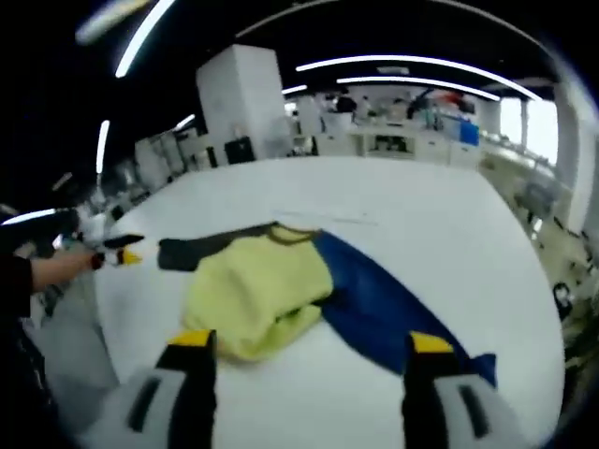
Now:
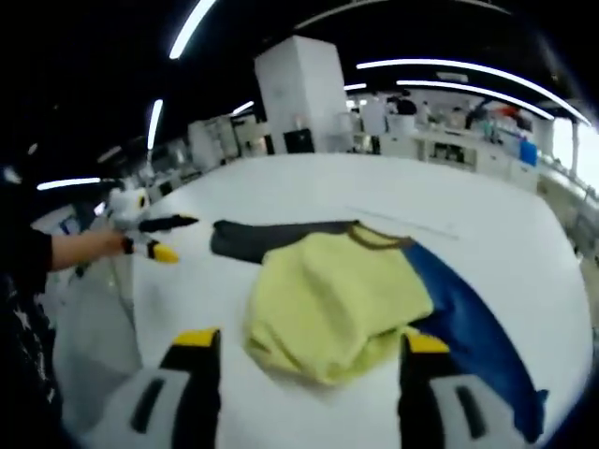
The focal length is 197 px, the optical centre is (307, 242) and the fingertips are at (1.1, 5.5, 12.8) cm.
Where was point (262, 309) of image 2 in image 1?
[194, 307]
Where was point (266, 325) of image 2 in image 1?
[196, 318]
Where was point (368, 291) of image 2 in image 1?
[279, 280]
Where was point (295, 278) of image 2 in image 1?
[220, 278]
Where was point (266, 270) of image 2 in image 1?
[198, 275]
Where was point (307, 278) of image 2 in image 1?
[229, 276]
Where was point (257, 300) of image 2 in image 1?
[191, 300]
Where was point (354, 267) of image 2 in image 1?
[269, 262]
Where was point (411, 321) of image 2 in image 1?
[313, 301]
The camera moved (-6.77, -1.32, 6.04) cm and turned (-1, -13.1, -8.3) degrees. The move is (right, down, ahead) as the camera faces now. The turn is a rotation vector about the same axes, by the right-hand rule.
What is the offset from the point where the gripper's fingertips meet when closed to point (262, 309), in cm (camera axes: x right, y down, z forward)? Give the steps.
In image 1: (194, 307)
Lens distortion: too large to triangulate
Estimated depth ≈ 22.4 cm
Right of the camera ≈ -5.4 cm
Down from the camera ≈ 8.1 cm
Offset = (right, down, depth) − fingertips = (-5.4, 8.1, 22.4) − (1.1, 5.5, 12.8) = (-6.5, 2.6, 9.6) cm
If I closed now, would that point be between the fingertips? no
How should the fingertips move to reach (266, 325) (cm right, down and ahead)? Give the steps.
In image 1: (196, 318)
Lens distortion: too large to triangulate
Estimated depth ≈ 20.0 cm
Right of the camera ≈ -4.5 cm
Down from the camera ≈ 9.1 cm
Offset = (right, down, depth) − fingertips = (-4.5, 9.1, 20.0) − (1.1, 5.5, 12.8) = (-5.6, 3.6, 7.2) cm
If I closed now, would that point be between the fingertips? no
